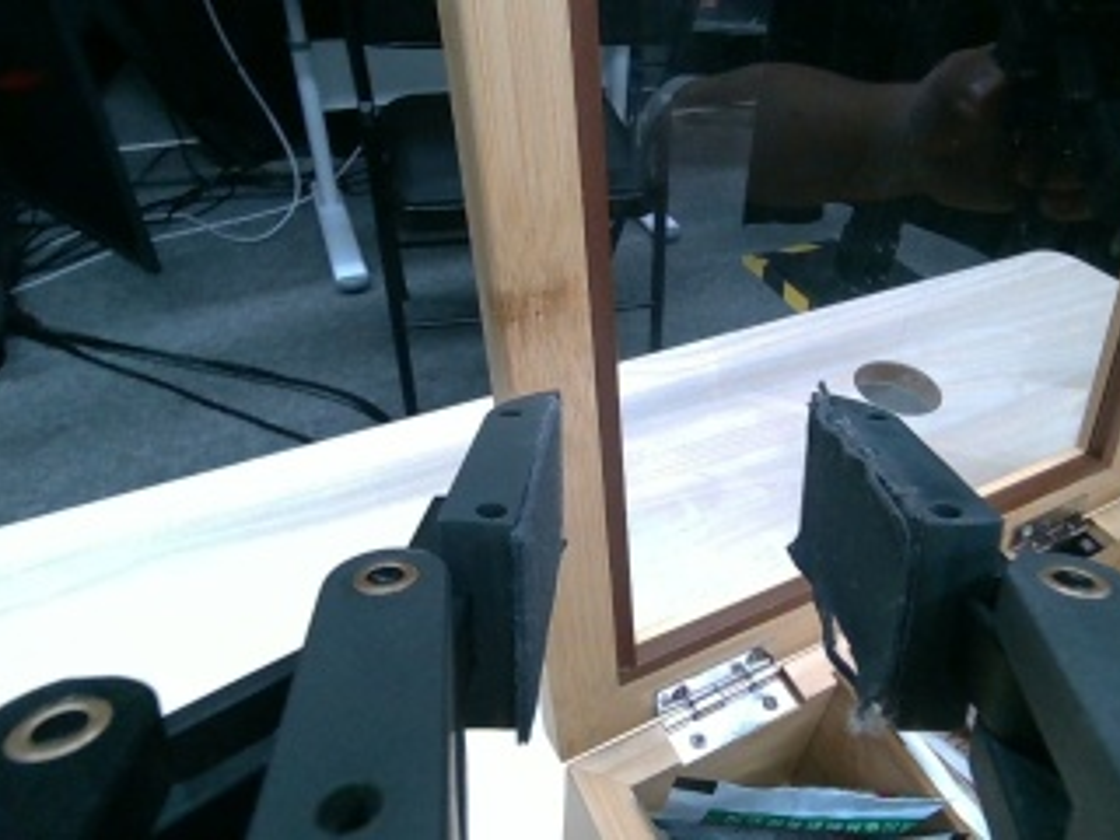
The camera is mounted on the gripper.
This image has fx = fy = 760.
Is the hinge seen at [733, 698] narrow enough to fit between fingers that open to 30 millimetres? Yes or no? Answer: yes
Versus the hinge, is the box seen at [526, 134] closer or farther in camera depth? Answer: closer
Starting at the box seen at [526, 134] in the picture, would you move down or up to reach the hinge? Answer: down
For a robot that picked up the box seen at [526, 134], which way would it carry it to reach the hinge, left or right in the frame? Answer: right
